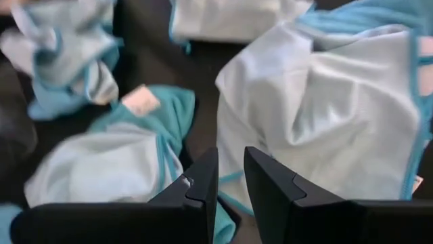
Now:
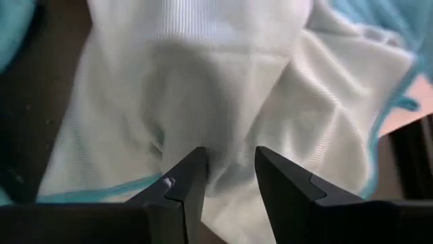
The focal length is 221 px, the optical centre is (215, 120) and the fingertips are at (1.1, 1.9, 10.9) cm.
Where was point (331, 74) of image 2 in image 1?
[348, 67]
